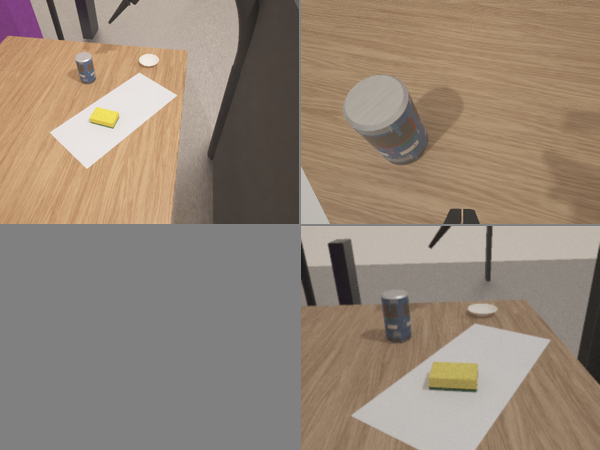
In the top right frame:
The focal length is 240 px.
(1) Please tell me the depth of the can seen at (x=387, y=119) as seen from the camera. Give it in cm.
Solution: 22.4
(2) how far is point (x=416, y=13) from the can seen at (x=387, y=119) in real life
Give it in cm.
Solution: 32.9
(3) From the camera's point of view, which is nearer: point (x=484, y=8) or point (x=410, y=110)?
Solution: point (x=410, y=110)
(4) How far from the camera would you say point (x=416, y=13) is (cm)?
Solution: 47.6
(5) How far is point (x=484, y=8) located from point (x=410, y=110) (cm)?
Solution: 32.4
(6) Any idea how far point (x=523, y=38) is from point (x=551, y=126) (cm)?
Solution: 17.6
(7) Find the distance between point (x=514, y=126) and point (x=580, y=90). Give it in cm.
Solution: 12.2
